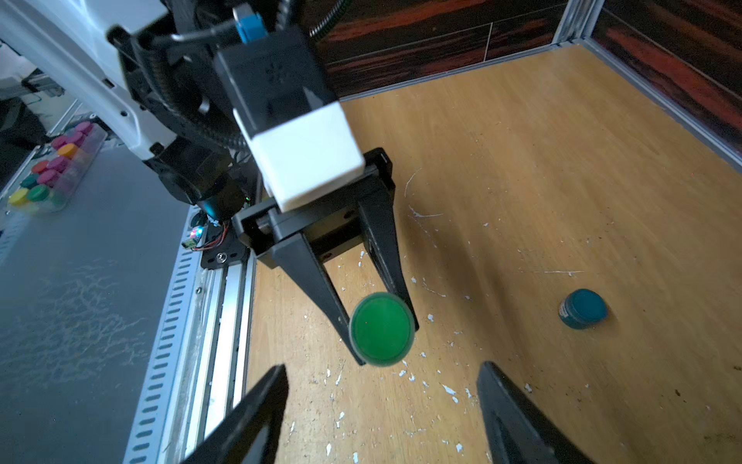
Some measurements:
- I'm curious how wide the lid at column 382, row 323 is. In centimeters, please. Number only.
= 3.1
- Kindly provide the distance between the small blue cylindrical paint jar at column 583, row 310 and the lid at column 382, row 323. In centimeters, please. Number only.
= 25.8
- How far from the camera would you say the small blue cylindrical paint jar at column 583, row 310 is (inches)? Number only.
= 10.6
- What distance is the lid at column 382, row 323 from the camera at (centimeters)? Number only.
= 12.6
